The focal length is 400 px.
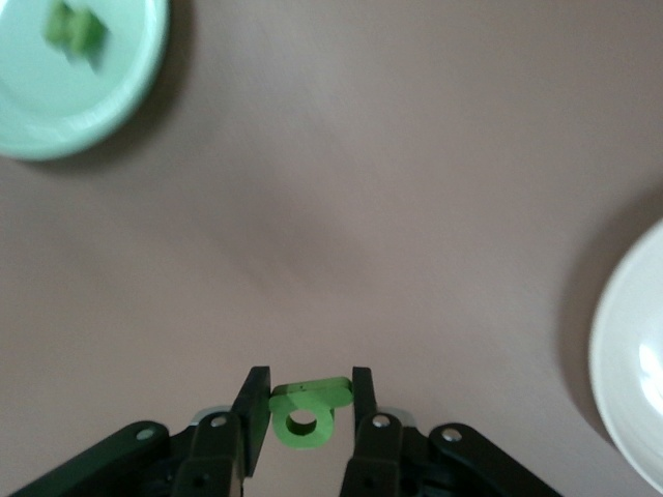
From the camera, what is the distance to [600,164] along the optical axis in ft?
0.798

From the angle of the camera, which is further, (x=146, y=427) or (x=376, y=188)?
(x=376, y=188)

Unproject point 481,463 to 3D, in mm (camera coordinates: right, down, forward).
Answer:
(36, 51, 97)

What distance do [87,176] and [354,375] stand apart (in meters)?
0.260

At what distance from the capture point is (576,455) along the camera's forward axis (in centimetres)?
25.6

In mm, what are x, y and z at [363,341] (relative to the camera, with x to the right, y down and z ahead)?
(19, 60, 273)

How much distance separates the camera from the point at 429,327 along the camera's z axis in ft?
0.870

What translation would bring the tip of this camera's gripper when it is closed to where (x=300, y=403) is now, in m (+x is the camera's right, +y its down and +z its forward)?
(-0.002, -0.006, -0.013)

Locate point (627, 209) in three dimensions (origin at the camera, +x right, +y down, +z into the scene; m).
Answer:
(0.178, -0.026, 0.243)

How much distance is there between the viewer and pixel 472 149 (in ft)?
0.833

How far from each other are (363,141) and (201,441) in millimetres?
207

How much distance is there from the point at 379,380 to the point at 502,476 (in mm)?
183

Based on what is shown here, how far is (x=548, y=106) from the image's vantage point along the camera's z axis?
246 mm

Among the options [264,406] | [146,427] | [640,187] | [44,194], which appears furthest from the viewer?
[44,194]

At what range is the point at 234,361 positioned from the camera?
28.8cm

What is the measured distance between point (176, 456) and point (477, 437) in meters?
0.082

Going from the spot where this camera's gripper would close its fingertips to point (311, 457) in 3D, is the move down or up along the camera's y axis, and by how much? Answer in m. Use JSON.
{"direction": "down", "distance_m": 0.083}

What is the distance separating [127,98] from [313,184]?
0.134 meters

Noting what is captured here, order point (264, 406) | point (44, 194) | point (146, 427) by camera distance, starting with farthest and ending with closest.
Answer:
point (44, 194) > point (264, 406) > point (146, 427)

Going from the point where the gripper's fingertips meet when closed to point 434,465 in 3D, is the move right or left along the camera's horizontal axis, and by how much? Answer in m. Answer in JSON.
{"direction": "right", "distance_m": 0.037}

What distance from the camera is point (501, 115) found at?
0.250 meters

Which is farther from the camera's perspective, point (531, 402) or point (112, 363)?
point (112, 363)

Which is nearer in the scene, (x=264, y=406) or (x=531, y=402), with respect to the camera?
(x=264, y=406)

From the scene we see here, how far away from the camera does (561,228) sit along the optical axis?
9.80 inches

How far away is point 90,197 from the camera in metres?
0.296

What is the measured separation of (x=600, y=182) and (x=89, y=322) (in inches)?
14.46

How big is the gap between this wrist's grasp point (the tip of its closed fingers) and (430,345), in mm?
125
